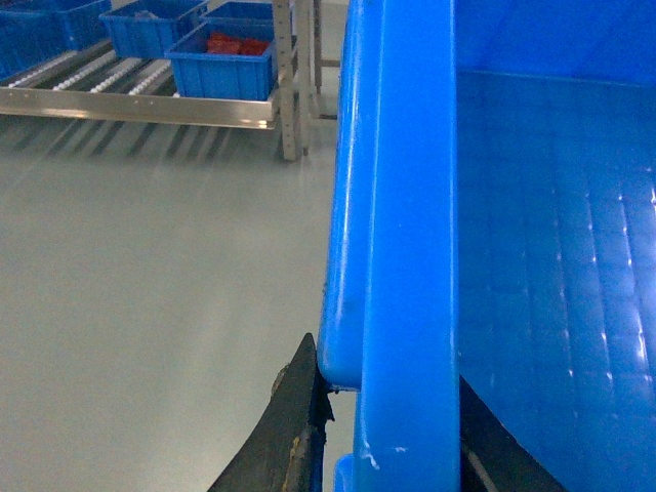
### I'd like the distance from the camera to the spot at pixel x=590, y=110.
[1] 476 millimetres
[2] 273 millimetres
2

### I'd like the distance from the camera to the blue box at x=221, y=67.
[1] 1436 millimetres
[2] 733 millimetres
1

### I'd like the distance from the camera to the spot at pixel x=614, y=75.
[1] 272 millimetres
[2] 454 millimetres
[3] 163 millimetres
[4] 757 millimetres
1

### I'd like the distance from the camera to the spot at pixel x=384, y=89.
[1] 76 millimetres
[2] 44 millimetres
1

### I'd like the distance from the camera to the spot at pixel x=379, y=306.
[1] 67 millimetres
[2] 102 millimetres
1

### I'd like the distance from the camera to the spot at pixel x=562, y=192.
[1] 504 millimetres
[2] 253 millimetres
2

